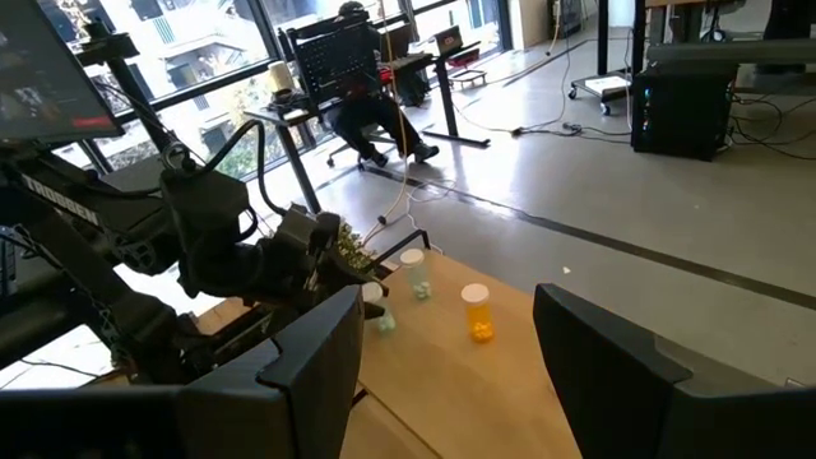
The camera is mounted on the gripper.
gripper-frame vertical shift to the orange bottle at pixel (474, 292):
Down by 0.141 m.
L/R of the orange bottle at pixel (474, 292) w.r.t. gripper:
Right.
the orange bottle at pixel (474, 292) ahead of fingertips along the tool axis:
0.258 m.
